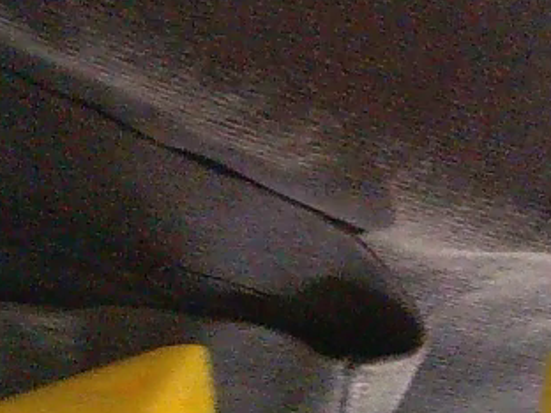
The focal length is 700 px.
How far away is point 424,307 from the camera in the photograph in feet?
0.39

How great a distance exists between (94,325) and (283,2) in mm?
54

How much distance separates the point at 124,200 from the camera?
10.2 cm

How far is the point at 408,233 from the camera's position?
0.11 m

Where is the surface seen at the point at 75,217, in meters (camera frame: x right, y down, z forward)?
(-0.028, 0.001, 0.103)

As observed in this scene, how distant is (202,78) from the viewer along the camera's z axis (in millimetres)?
95

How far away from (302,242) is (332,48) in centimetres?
3.1

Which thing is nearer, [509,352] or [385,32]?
[385,32]

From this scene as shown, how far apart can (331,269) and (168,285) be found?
0.03 m

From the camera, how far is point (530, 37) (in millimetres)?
96

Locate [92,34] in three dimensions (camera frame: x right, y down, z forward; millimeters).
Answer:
(-23, -22, 91)

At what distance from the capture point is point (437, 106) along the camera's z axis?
0.322ft

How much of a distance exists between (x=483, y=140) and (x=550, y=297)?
0.04 m

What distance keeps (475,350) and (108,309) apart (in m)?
0.06

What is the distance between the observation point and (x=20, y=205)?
10.1cm

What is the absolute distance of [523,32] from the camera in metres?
0.10

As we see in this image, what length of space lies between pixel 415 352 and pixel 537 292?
2.4cm

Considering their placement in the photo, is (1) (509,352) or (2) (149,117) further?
(1) (509,352)

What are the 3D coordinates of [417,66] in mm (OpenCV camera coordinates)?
(20, -20, 96)

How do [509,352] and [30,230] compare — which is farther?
[509,352]

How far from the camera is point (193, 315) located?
11.0 cm
